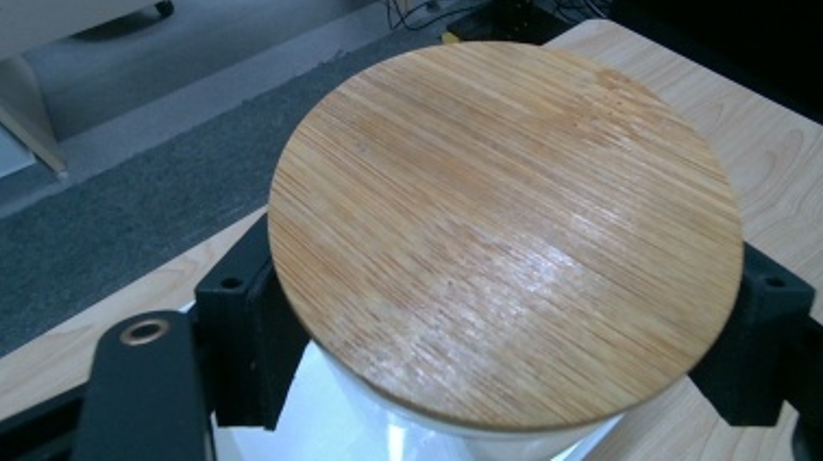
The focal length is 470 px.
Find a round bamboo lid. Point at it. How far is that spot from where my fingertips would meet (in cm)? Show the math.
Where the fingertips would meet: pixel (465, 231), depth ≈ 11.4 cm
Round bamboo lid: pixel (506, 227), depth ≈ 6.9 cm
Forward = object depth − fingertip depth = 6.9 − 11.4 = -4.5 cm
Right of the fingertips ≈ 0.2 cm
Down from the fingertips ≈ -0.4 cm
Total distance = √(forward² + right² + down²) = √((-4.5)² + 0.2² + (-0.4)²) = 4.5 cm
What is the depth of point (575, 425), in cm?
5.5
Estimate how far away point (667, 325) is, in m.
0.061
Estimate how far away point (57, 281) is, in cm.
107.6
